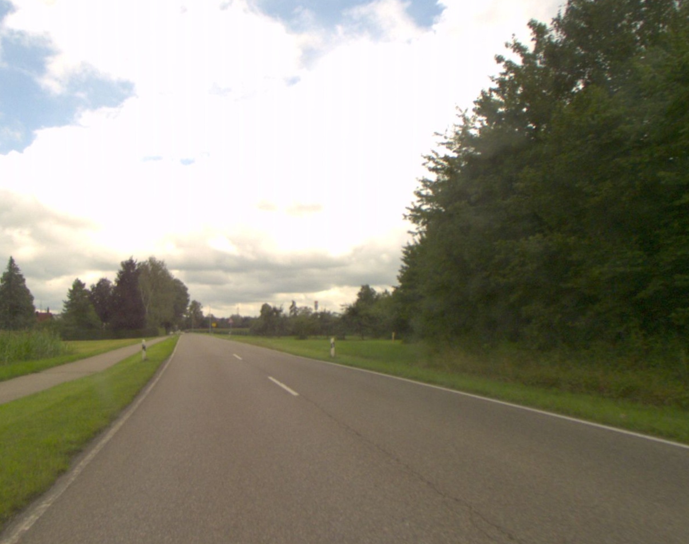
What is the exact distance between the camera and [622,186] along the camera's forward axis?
1276 centimetres

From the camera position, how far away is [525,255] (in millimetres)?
13847

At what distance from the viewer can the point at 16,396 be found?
41.4 ft

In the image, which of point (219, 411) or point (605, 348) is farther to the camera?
point (605, 348)

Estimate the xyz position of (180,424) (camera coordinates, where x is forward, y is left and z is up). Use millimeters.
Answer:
(8251, 2812, -2587)

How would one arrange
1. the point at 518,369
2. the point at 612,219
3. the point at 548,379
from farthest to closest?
the point at 518,369, the point at 612,219, the point at 548,379

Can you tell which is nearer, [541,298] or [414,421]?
[414,421]

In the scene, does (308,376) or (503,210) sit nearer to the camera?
(308,376)

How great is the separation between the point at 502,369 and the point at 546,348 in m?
1.87

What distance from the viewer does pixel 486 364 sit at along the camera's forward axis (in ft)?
61.9

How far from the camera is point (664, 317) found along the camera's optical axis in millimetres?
13774

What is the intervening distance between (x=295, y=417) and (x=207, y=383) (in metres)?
6.15

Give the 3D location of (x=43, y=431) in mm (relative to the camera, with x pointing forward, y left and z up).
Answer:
(7709, 5082, -2666)

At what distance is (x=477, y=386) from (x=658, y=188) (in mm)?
5716

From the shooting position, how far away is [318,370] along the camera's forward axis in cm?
1734

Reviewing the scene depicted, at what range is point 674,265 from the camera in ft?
40.1

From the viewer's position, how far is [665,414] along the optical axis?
31.8 feet

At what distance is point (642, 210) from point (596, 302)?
4.42m

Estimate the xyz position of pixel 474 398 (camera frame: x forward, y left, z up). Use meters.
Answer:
(11.14, -2.46, -2.60)

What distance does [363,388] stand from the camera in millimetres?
12523

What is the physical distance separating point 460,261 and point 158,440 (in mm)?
15123

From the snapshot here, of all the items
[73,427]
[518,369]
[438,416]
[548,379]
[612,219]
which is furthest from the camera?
[518,369]

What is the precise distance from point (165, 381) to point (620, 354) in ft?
39.3
